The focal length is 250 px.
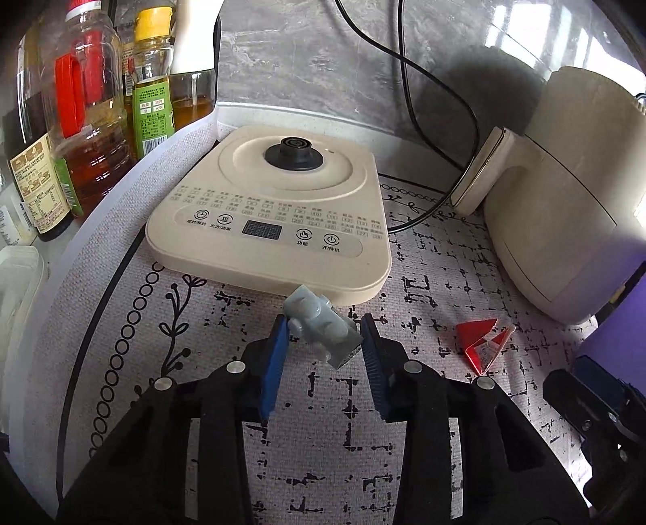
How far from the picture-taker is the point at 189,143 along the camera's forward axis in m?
0.224

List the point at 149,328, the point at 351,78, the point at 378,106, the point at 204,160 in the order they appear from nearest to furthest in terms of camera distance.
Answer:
the point at 149,328 → the point at 204,160 → the point at 351,78 → the point at 378,106

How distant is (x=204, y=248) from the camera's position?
137 millimetres

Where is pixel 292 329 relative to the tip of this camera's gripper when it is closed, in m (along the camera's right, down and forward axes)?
(-0.014, 0.000, -0.013)

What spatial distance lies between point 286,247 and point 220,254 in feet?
0.130

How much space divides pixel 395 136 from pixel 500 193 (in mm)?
153

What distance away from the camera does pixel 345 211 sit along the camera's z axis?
18.4 centimetres

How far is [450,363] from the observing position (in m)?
0.145

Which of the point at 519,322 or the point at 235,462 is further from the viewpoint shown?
the point at 519,322

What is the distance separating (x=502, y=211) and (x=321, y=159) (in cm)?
21.2

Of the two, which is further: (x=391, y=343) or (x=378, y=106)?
(x=378, y=106)

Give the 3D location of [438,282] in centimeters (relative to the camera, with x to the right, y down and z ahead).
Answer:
(9.8, 2.0, 19.3)

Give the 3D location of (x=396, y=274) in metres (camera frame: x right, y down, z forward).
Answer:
(0.059, 0.012, 0.190)

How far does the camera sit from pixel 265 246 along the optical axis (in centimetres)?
14.7

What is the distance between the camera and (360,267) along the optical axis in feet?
0.490

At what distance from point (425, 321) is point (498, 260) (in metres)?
0.149

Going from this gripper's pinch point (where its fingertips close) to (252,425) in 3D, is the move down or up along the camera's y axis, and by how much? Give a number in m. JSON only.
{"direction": "down", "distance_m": 0.050}

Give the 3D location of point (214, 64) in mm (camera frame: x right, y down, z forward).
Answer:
(-122, -219, 195)

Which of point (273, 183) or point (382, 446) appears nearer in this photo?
point (382, 446)

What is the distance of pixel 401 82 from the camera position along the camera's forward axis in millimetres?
237

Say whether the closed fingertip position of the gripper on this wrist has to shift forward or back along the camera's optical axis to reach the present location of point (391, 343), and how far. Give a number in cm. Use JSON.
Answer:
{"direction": "back", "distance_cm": 3.7}

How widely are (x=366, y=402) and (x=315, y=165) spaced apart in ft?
0.646

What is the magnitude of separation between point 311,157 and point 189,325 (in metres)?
0.180

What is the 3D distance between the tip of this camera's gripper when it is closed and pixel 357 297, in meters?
0.026

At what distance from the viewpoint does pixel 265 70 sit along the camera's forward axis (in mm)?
236

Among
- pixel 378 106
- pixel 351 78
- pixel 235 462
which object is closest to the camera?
pixel 235 462

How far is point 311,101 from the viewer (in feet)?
0.881
